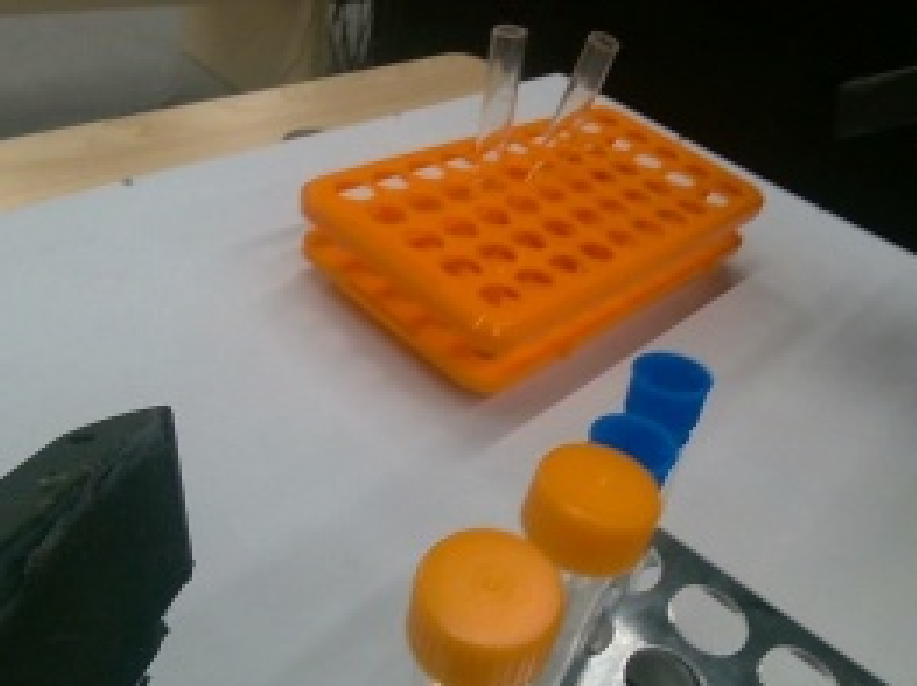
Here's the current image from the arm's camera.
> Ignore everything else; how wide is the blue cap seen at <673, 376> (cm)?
1.5 cm
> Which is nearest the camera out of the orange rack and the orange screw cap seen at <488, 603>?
the orange screw cap
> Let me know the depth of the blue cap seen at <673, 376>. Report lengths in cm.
15.4 cm
